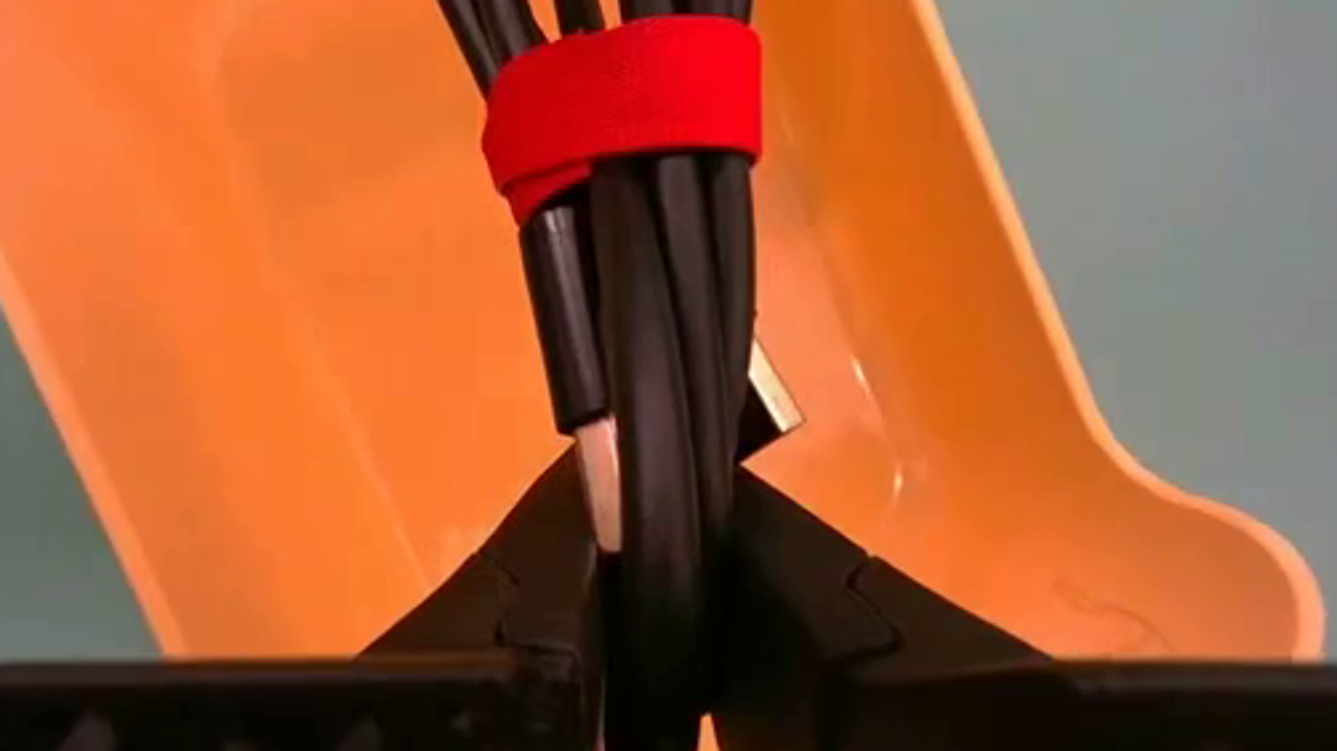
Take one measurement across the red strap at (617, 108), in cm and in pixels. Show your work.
Actual size ~ 2.8 cm
Endpoints: (484, 144), (759, 71)
Size in pixels = sqrt((759 - 484)**2 + (144 - 71)**2) = 285 px
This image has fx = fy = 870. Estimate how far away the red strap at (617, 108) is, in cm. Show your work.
Distance = focal length * actual size / size in pixels = 870 * 2.8 / 285 = 8.5 cm
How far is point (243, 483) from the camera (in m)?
0.142
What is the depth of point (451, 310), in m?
0.186
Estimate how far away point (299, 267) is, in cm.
18.0
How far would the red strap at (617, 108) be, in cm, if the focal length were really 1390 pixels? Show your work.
Distance = focal length * actual size / size in pixels = 1390 * 2.8 / 285 = 13.7 cm
